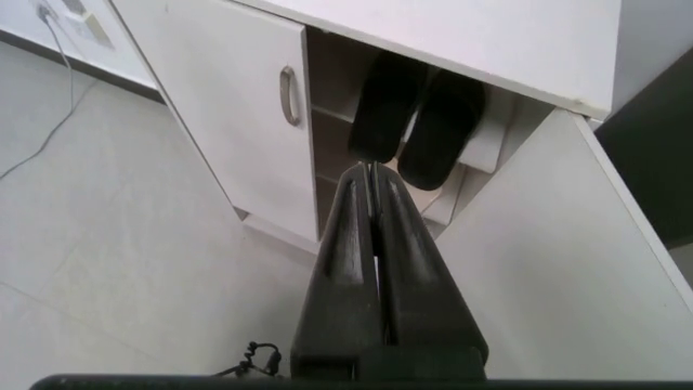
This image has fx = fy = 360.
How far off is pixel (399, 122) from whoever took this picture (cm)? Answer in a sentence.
From where the picture was taken, pixel (399, 122) is about 55 cm away.

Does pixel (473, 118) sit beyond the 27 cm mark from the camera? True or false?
true

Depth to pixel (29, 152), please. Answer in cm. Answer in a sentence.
Looking through the camera, pixel (29, 152) is about 121 cm away.

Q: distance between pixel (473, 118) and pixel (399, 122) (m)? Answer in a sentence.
The segment joining pixel (473, 118) and pixel (399, 122) has a length of 0.11 m.

